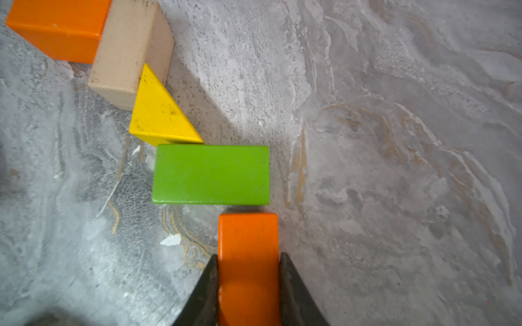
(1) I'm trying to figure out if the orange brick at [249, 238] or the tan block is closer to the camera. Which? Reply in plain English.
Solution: The orange brick is closer to the camera.
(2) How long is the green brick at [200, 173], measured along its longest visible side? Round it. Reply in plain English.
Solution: I'd guess 6 centimeters.
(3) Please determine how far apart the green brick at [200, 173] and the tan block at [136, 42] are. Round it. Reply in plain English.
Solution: It comes to 8 centimeters.
